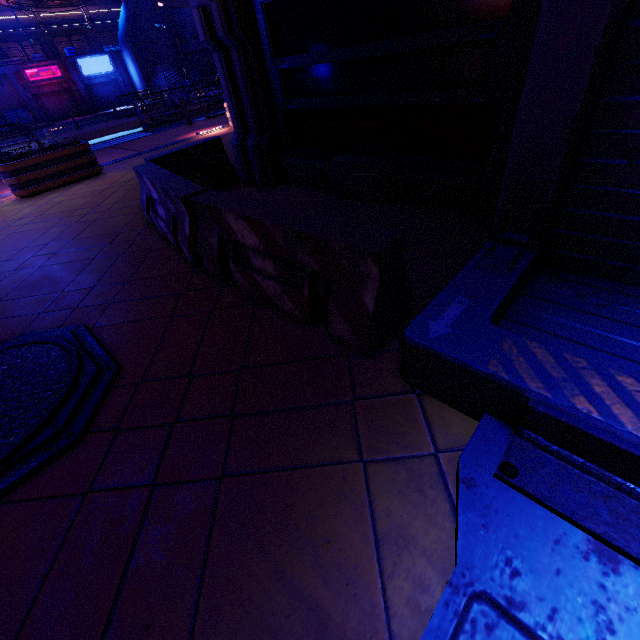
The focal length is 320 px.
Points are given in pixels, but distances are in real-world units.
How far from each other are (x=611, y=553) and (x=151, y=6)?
35203mm

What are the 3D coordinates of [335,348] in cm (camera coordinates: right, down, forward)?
(13, 24, 270)

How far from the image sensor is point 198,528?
179 centimetres

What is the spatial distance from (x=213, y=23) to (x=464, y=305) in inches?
234

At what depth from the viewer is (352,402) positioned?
227 centimetres

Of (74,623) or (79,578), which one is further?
(79,578)

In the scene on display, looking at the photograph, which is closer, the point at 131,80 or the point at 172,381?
the point at 172,381

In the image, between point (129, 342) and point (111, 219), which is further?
point (111, 219)

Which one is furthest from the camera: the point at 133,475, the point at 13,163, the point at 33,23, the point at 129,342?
the point at 33,23

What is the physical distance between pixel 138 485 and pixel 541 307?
3.09m

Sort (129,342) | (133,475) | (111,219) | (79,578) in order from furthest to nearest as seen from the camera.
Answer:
(111,219) > (129,342) > (133,475) > (79,578)

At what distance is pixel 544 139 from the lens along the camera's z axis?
219 centimetres

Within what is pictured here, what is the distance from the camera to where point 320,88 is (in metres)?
4.94

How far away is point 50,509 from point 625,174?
433 cm

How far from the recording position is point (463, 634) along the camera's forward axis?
129 centimetres

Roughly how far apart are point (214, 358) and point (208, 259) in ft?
4.68

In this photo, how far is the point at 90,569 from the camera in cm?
172

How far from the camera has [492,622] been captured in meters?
1.30

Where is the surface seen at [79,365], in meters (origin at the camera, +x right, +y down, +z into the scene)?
(-2.13, 0.40, 2.83)

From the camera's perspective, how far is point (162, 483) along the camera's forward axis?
2.02 metres

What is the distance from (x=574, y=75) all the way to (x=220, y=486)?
10.8ft

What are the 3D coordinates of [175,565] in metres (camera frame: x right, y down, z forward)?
(-0.76, 1.29, 1.68)

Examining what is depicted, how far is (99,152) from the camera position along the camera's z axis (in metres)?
12.5
